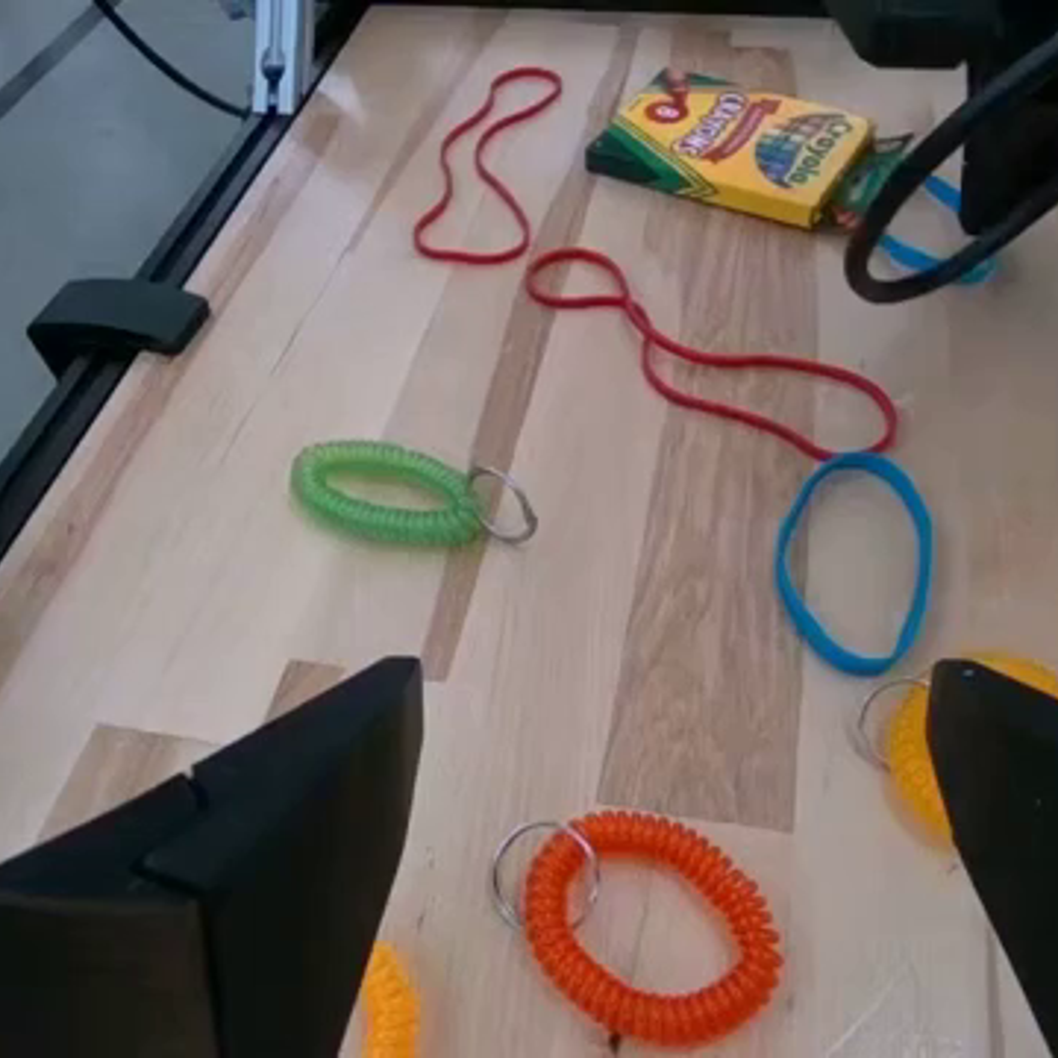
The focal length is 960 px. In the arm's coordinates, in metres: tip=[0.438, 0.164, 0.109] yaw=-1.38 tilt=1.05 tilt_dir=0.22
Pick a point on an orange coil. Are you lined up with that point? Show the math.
Orange coil: pixel (718, 1009)
Spot straight below the gripper: (668, 982)
Error right in the picture ≈ 0.010 m
Error up in the picture ≈ -0.006 m
Picture right, in the arm's axes = (cos(yaw), sin(yaw)) = (cos(-1.38), sin(-1.38)) = (0.190, -0.982)
Picture up, in the arm's axes = (-sin(yaw), cos(yaw)) = (0.982, 0.190)
Move = error right × picture right + error up × picture up = 0.010 × (0.190, -0.982) + (-0.006) × (0.982, 0.190) = (-0.004, -0.011) m
Goal = tip + move = (0.438, 0.164) + (-0.004, -0.011) = (0.434, 0.153) m
Distance to move = √((-0.004)² + (-0.011)²) = 0.012 m
Lined up (within 0.02 m)? 0.012 < 0.02, so yes
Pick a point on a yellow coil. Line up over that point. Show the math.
Yellow coil: pixel (392, 1009)
Spot straight below the gripper: (668, 982)
Error right in the picture ≈ -0.057 m
Error up in the picture ≈ -0.005 m
Picture right, in the arm's axes = (cos(yaw), sin(yaw)) = (cos(-1.38), sin(-1.38)) = (0.190, -0.982)
Picture up, in the arm's axes = (-sin(yaw), cos(yaw)) = (0.982, 0.190)
Move = error right × picture right + error up × picture up = -0.057 × (0.190, -0.982) + (-0.005) × (0.982, 0.190) = (-0.016, 0.055) m
Goal = tip + move = (0.438, 0.164) + (-0.016, 0.055) = (0.422, 0.219) m
Distance to move = √((-0.016)² + 0.055²) = 0.057 m
Lined up to begin with (within 0.02 m)? 0.057 ≥ 0.02, so no
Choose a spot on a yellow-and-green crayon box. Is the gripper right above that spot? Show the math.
Yellow-and-green crayon box: pixel (724, 145)
Spot straight below the gripper: (668, 982)
Error right in the picture ≈ 0.038 m
Error up in the picture ≈ 0.298 m
Picture right, in the arm's axes = (cos(yaw), sin(yaw)) = (cos(-1.38), sin(-1.38)) = (0.190, -0.982)
Picture up, in the arm's axes = (-sin(yaw), cos(yaw)) = (0.982, 0.190)
Move = error right × picture right + error up × picture up = 0.038 × (0.190, -0.982) + 0.298 × (0.982, 0.190) = (0.300, 0.019) m
Goal = tip + move = (0.438, 0.164) + (0.300, 0.019) = (0.738, 0.183) m
Distance to move = √(0.300² + 0.019²) = 0.301 m
Lined up (within 0.02 m)? 0.301 ≥ 0.02, so no
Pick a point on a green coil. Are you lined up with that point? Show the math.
Green coil: pixel (445, 527)
Spot straight below the gripper: (668, 982)
Error right in the picture ≈ -0.057 m
Error up in the picture ≈ 0.121 m
Picture right, in the arm's axes = (cos(yaw), sin(yaw)) = (cos(-1.38), sin(-1.38)) = (0.190, -0.982)
Picture up, in the arm's axes = (-sin(yaw), cos(yaw)) = (0.982, 0.190)
Move = error right × picture right + error up × picture up = -0.057 × (0.190, -0.982) + 0.121 × (0.982, 0.190) = (0.108, 0.079) m
Goal = tip + move = (0.438, 0.164) + (0.108, 0.079) = (0.546, 0.243) m
Distance to move = √(0.108² + 0.079²) = 0.134 m
Lined up (within 0.02 m)? 0.134 ≥ 0.02, so no
